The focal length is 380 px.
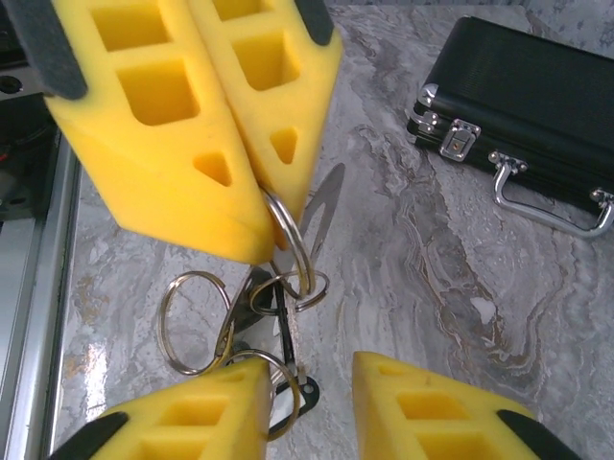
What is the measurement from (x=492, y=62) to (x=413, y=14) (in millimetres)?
271

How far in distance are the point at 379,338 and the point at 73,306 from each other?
0.687ft

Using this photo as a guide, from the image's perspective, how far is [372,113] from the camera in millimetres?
421

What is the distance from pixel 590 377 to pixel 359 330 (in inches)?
6.50

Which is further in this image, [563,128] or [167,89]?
[563,128]

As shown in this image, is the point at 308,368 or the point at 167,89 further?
the point at 308,368

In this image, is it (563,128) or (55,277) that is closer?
(55,277)

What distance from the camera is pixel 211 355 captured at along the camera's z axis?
24.1cm

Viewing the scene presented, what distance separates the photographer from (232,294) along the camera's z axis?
10.55 inches

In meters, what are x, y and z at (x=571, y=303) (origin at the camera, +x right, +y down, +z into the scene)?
(0.209, 0.058, 0.295)

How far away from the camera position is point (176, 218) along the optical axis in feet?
0.210

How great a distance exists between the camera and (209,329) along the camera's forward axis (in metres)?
0.251

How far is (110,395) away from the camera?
220 mm

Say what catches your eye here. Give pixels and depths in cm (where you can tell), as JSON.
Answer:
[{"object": "keyring", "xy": [305, 260]}, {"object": "marbled desk", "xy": [432, 287], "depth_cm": 29.0}, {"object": "keys", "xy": [285, 331]}]

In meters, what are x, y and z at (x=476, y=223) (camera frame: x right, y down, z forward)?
(0.151, -0.006, 0.336)

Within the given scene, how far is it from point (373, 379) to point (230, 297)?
204mm

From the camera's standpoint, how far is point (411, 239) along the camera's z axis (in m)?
0.317

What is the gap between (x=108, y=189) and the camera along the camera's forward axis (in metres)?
0.062
